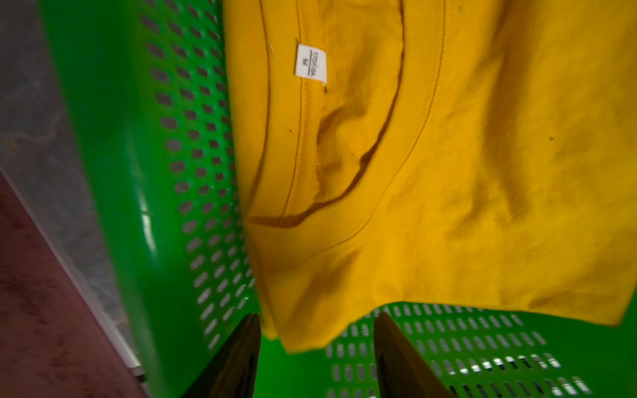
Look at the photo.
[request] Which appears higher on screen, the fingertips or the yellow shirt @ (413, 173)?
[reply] The yellow shirt @ (413, 173) is higher in the picture.
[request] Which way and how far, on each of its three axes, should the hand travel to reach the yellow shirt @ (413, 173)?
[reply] 2.1 inches to the right, 1.8 inches up and 2.0 inches forward to get there.
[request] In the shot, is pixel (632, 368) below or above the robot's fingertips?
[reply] Pixel (632, 368) appears below the robot's fingertips in the shot.
